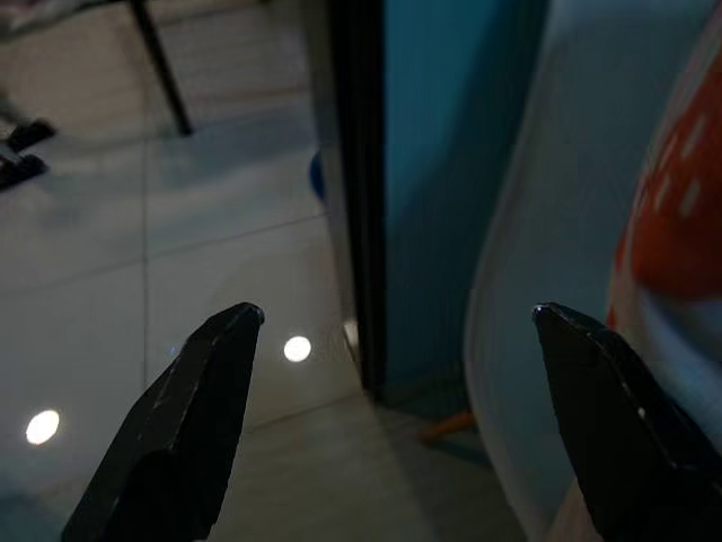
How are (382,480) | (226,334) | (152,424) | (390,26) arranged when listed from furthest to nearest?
1. (382,480)
2. (390,26)
3. (226,334)
4. (152,424)

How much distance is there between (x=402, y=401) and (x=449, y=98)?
0.560 m

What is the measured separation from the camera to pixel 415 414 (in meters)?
0.823

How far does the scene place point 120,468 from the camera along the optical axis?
62mm

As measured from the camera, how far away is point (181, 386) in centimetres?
7.4

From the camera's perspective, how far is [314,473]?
30.47 inches

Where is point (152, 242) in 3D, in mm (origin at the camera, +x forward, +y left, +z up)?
(1068, 492, 64)

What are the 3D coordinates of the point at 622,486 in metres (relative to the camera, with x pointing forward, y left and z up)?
(0.073, -0.041, -0.034)

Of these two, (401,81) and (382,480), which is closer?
(401,81)

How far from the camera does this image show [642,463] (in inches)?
2.74

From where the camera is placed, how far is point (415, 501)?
2.500ft

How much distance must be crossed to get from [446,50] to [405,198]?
0.160m

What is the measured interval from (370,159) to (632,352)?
0.416m

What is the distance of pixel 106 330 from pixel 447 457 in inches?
27.15

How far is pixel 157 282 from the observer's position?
98.2 centimetres

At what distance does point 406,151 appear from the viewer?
473mm

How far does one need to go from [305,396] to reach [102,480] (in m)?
0.802

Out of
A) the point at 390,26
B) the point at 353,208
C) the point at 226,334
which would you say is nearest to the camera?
the point at 226,334

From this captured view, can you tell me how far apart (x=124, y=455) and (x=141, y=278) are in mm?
1028

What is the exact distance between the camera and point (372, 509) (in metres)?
0.754

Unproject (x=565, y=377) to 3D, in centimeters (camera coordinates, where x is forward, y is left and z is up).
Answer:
(9.3, -4.0, -2.2)

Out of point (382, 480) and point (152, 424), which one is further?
point (382, 480)
